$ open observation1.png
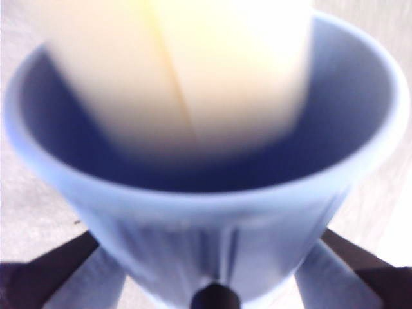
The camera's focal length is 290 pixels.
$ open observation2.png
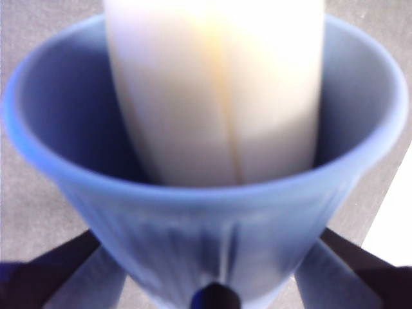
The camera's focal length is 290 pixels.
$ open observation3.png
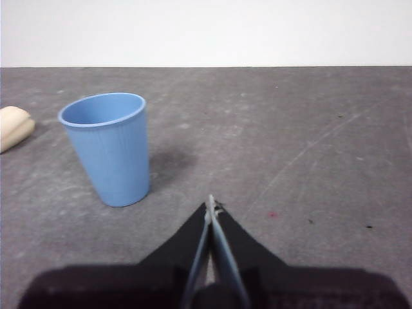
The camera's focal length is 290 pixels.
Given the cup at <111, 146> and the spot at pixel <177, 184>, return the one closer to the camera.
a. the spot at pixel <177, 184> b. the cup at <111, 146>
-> b
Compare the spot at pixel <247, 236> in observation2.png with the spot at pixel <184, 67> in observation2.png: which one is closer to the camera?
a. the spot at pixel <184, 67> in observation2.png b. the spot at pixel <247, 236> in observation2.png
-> b
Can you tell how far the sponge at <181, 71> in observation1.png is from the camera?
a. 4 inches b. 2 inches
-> a
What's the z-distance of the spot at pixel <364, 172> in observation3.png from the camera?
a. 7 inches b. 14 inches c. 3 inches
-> b
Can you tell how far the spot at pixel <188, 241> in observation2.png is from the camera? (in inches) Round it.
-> 2 inches.
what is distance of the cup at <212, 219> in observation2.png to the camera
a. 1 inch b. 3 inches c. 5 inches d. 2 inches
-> d
